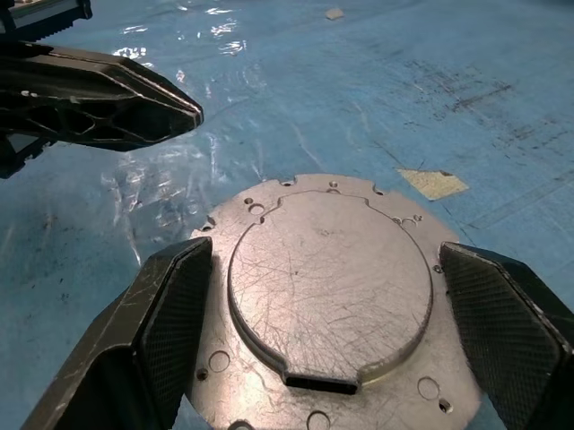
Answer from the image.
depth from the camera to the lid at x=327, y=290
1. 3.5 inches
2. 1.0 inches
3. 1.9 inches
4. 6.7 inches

1

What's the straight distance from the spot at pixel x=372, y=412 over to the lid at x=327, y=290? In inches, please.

1.1 inches

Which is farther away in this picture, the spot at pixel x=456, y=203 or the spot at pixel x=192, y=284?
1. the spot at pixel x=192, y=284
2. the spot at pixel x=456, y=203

2

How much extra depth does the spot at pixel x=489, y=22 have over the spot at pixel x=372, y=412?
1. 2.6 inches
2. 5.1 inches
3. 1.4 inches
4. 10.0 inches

4

